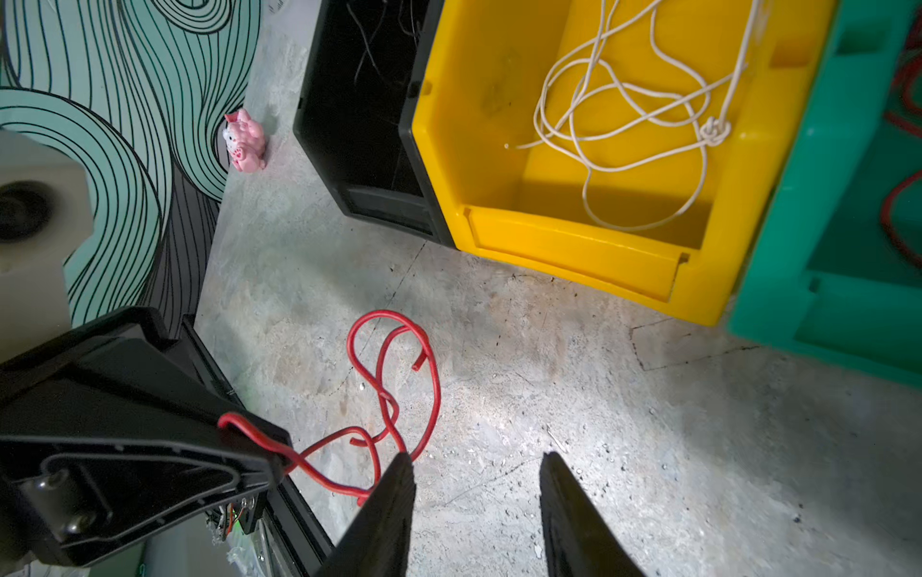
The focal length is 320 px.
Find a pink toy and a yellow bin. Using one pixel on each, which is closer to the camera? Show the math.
Pink toy: at (245, 139), depth: about 40.3 cm
Yellow bin: at (574, 247), depth: about 12.9 cm
Depths: 12.9 < 40.3
Closer to the camera: yellow bin
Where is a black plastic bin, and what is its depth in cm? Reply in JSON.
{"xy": [372, 39], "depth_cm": 21.3}
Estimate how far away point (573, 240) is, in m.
0.13
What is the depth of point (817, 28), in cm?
6.6
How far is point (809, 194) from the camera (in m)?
0.07
